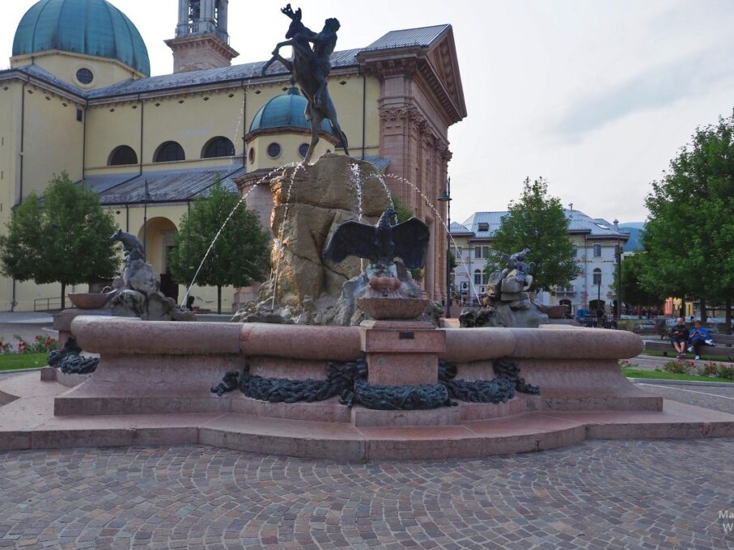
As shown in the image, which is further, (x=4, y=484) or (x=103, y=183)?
(x=103, y=183)

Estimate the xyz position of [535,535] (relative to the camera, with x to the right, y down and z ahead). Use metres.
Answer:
(1.15, 1.78, 3.87)

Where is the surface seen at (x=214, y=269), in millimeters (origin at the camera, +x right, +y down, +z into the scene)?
(-7977, -274, 29224)

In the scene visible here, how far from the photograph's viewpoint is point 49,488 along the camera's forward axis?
14.8 ft

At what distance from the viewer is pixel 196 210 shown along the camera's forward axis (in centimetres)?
3096

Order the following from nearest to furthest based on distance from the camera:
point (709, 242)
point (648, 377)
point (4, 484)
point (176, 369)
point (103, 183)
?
point (4, 484), point (176, 369), point (648, 377), point (709, 242), point (103, 183)

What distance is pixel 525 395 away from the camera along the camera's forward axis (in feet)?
23.2

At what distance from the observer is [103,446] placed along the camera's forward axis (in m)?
5.64

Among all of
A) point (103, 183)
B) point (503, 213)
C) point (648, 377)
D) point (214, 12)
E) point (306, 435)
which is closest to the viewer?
point (306, 435)

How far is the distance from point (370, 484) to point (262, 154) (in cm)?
3164

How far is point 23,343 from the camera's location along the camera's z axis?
1604cm

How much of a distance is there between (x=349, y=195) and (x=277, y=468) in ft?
18.9

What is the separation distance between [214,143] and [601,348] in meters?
42.2

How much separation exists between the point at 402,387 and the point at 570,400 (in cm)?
250

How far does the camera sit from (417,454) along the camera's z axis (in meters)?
5.41

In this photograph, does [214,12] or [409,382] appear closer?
[409,382]

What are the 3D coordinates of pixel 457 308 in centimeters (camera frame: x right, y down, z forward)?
(545, 202, 3405)

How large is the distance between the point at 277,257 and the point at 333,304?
144cm

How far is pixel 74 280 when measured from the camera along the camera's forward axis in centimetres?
3112

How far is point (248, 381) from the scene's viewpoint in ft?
21.4

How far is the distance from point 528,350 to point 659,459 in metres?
1.85

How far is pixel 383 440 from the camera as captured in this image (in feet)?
17.6

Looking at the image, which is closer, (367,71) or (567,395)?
(567,395)
